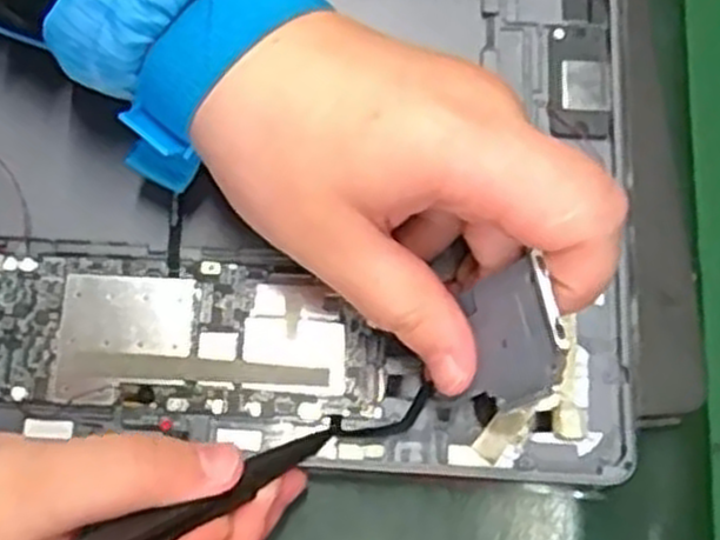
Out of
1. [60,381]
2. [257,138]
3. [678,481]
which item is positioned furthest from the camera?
[678,481]

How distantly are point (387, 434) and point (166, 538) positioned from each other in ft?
0.245

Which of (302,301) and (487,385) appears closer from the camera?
(487,385)

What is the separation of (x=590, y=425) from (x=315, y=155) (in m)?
0.118

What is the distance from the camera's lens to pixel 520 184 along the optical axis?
8.29 inches

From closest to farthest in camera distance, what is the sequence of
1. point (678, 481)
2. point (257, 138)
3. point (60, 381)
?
1. point (257, 138)
2. point (60, 381)
3. point (678, 481)

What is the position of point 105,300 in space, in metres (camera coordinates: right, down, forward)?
(-0.076, 0.009, 0.271)

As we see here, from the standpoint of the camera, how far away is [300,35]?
0.226 meters

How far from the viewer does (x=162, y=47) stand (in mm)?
228

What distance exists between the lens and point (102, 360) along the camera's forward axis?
266mm

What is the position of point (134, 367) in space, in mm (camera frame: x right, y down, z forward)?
(-66, 28, 266)

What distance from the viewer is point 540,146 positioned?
21.3 centimetres

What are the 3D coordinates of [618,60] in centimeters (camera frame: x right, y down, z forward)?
(8.2, -6.7, 30.1)

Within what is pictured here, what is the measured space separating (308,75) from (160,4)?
0.132 feet

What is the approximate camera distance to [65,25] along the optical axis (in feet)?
0.752

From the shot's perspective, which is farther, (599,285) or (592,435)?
(592,435)

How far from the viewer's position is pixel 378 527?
0.941 feet

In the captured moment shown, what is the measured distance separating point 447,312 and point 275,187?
0.176ft

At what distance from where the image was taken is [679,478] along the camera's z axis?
292 mm

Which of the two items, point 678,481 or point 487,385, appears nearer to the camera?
point 487,385

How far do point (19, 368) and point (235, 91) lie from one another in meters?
0.110

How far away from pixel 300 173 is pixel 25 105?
12.3 centimetres

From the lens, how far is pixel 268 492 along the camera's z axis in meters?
0.243
